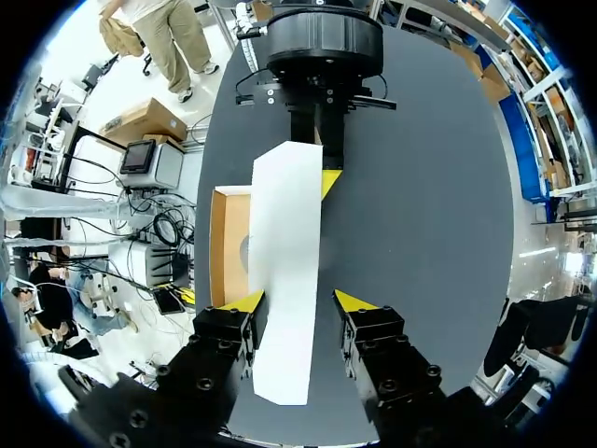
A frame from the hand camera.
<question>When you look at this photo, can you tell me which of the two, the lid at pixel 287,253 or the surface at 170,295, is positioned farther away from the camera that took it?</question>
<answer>the surface at 170,295</answer>
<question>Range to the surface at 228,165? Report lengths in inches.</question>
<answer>11.7 in</answer>
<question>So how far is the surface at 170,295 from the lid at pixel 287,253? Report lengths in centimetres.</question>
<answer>129.1 cm</answer>
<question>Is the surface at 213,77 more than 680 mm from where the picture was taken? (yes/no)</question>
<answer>yes</answer>
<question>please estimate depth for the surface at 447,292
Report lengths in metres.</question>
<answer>0.268 m</answer>
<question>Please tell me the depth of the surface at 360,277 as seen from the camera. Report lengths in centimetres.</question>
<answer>27.9 cm</answer>
